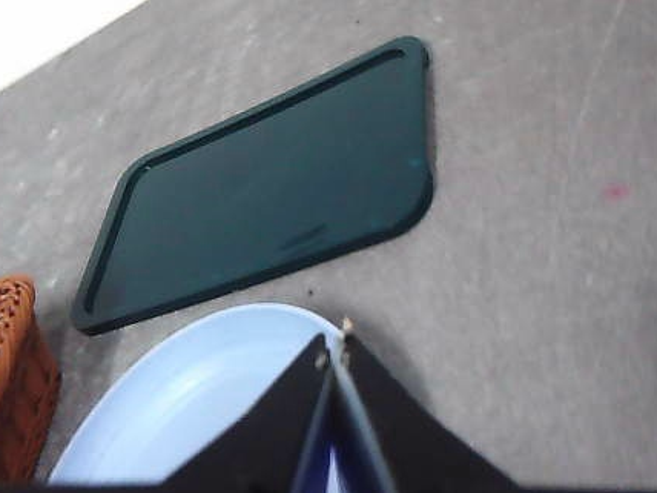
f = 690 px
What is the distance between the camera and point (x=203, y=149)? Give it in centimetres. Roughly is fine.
52
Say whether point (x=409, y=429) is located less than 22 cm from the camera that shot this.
Yes.
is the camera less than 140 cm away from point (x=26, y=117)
Yes.
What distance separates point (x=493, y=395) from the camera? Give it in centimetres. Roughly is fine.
28
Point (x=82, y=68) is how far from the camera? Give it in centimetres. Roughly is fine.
81
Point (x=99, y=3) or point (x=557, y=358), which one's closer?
point (x=557, y=358)
